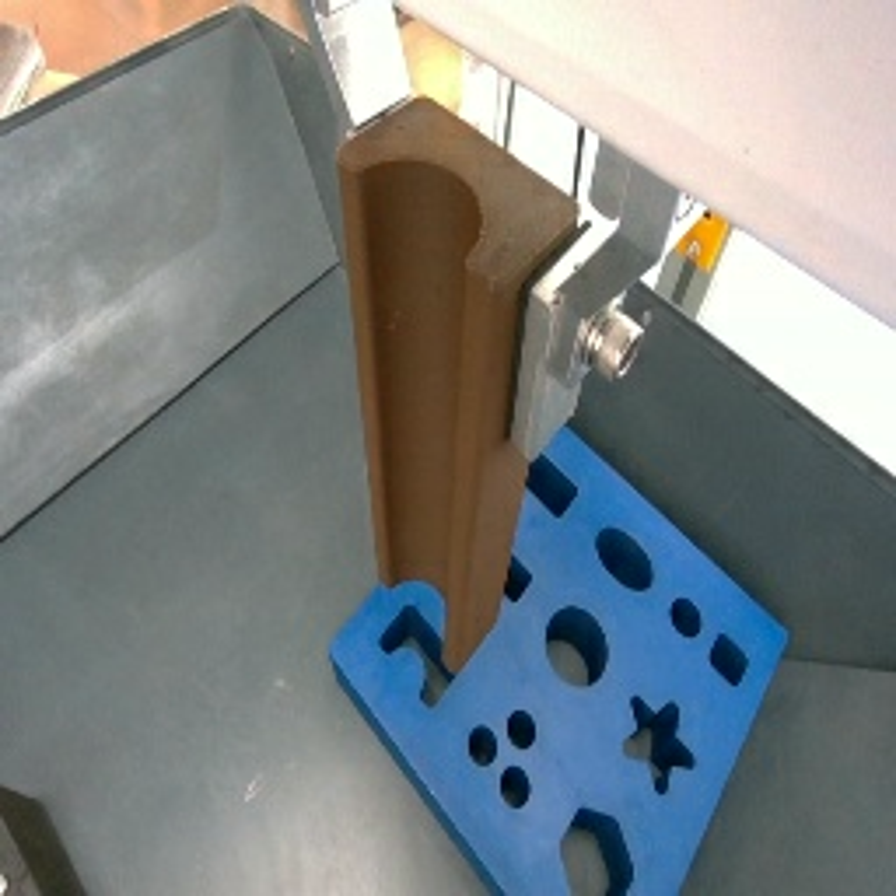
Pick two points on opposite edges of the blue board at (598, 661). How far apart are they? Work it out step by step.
Physical size ≈ 23.2 cm
Edge pixels: (446, 826), (698, 554)
Apparent size = √((698 − 446)² + (826 − 554)²) = 371 px
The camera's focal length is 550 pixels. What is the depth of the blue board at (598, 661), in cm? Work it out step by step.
Distance from the camera = focal length × physical size / apparent size = 550 × 23.2 / 371 = 34.4 cm
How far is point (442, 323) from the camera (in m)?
0.144
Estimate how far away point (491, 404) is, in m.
0.123
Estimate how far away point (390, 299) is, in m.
0.142
